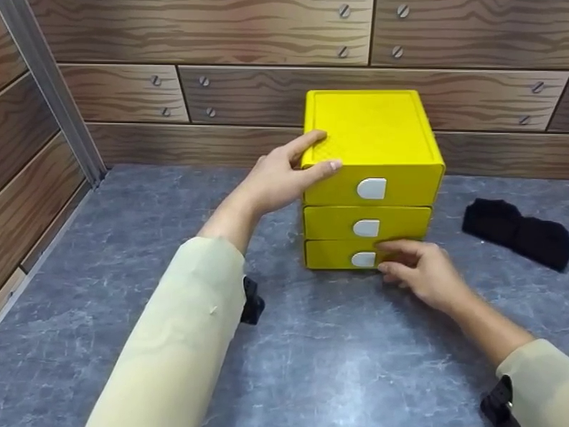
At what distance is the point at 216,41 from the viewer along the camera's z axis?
694mm

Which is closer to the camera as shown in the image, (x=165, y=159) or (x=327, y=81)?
(x=327, y=81)

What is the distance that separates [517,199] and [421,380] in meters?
0.445

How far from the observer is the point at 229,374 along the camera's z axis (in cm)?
54.6

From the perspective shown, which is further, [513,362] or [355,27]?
[355,27]

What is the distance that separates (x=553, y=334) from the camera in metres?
0.550

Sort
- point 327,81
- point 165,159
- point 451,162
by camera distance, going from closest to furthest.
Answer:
1. point 327,81
2. point 451,162
3. point 165,159

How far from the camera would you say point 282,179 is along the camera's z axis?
0.468 m

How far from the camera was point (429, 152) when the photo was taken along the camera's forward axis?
19.95 inches

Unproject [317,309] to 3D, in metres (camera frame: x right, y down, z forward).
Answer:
(0.052, 0.149, 0.606)

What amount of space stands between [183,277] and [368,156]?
11.15 inches

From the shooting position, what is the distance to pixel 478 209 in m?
0.699

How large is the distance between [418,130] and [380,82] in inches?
7.90

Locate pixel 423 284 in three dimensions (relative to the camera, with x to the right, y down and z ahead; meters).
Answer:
(0.190, 0.097, 0.522)

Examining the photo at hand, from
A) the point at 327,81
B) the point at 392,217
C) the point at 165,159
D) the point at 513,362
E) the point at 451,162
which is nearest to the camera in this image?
the point at 513,362

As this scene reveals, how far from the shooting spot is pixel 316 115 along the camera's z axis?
23.20 inches

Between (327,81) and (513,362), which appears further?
(327,81)

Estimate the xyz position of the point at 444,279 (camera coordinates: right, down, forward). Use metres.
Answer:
(0.213, 0.088, 0.506)

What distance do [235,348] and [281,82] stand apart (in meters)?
0.470

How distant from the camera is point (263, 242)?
2.329 feet

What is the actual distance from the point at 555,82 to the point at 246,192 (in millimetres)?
599

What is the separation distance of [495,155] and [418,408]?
53.3 cm

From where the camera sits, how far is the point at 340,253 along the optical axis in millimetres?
620
